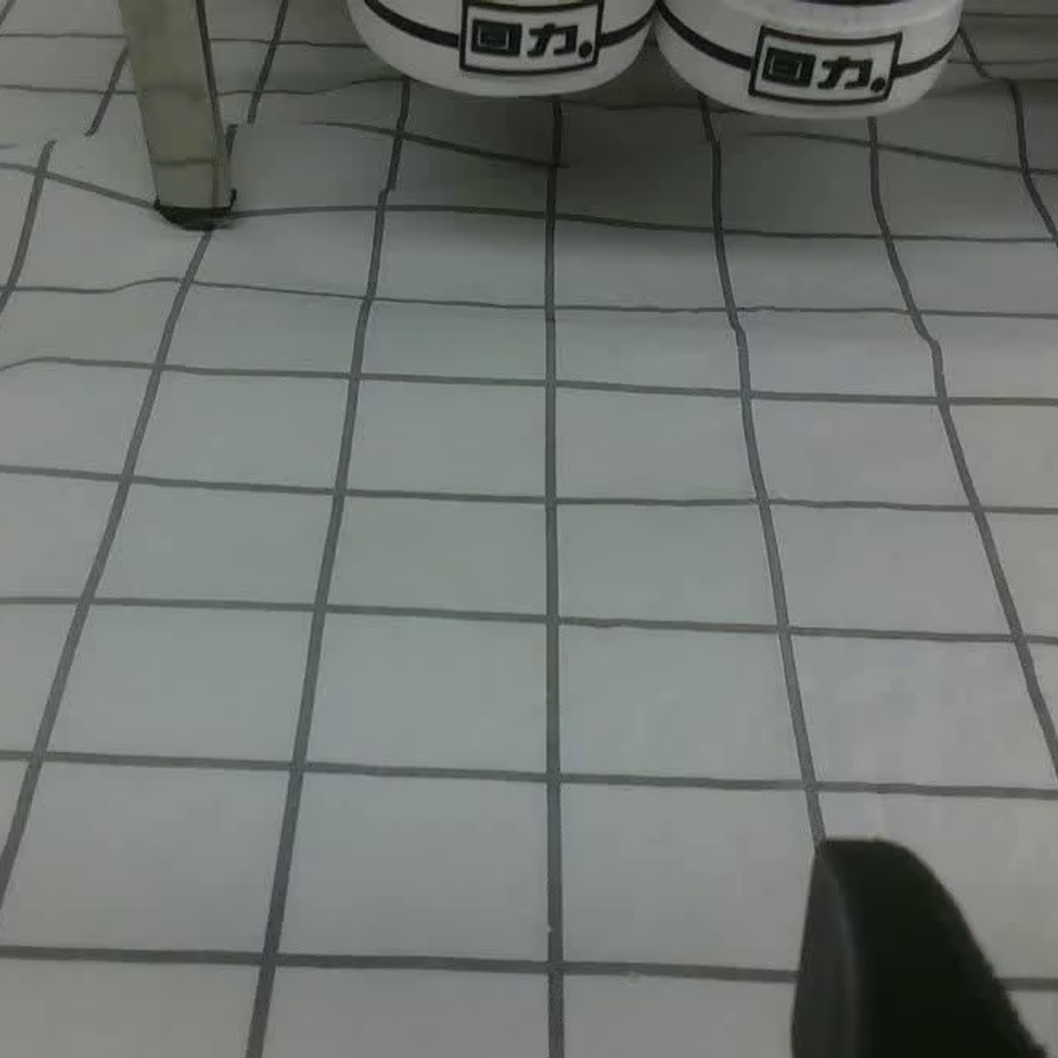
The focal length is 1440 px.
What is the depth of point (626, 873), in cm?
25.6
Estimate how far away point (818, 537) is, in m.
0.318
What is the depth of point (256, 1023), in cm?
23.5
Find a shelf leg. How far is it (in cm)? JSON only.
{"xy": [183, 114], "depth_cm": 38.8}
